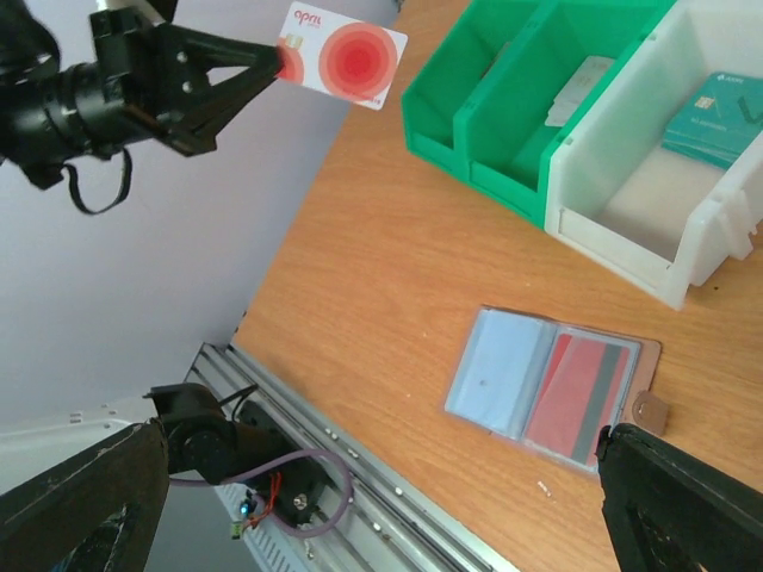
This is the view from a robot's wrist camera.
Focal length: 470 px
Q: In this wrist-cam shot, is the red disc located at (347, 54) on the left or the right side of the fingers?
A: Left
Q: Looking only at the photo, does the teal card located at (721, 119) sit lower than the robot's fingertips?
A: No
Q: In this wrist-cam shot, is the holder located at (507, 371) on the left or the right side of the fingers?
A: Right
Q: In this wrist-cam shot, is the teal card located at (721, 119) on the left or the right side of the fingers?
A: Right
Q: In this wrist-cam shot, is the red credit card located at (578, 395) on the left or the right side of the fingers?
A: Right
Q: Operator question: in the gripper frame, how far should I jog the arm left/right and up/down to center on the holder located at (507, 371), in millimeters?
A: Right by 101 mm / down by 156 mm
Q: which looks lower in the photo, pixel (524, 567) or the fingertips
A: Pixel (524, 567)
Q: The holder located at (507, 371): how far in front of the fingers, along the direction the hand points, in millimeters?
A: About 238 mm
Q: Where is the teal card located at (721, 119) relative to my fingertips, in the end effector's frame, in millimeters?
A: Right by 241 mm / up by 33 mm / forward by 278 mm
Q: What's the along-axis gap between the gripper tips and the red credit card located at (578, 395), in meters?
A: About 0.195 m
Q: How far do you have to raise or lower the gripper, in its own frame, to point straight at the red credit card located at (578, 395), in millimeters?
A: Down by 145 mm
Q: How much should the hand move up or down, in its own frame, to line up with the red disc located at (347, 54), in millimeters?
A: Up by 74 mm
